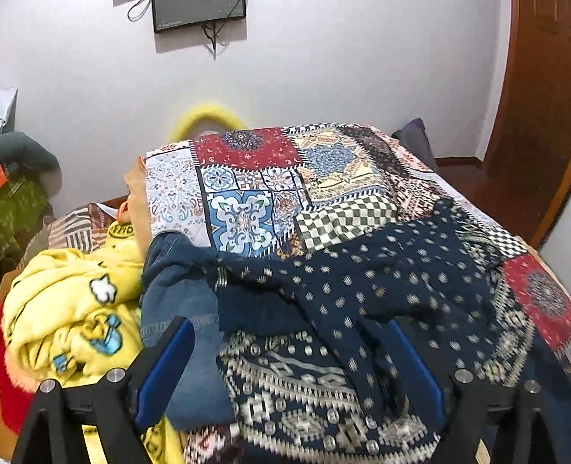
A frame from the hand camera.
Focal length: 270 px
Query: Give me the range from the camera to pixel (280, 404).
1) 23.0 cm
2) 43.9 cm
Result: 1
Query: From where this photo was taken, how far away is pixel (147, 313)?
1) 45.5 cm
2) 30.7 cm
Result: 2
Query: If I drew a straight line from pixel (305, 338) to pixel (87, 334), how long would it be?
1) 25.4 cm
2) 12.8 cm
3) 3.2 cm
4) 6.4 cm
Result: 1
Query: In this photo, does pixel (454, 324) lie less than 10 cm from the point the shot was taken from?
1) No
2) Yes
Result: 1
